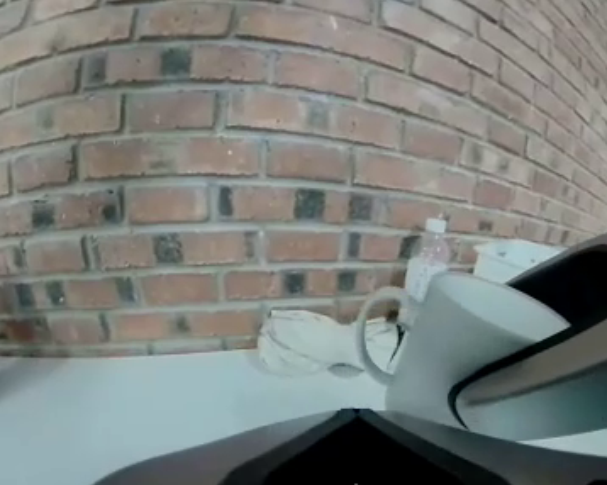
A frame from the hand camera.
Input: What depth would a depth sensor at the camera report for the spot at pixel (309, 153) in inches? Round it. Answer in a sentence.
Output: The spot at pixel (309, 153) sits about 14 inches away.
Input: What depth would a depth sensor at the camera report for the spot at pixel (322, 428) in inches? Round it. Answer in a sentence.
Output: The spot at pixel (322, 428) sits about 3 inches away.
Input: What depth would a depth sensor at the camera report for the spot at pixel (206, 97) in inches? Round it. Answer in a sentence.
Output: The spot at pixel (206, 97) sits about 12 inches away.
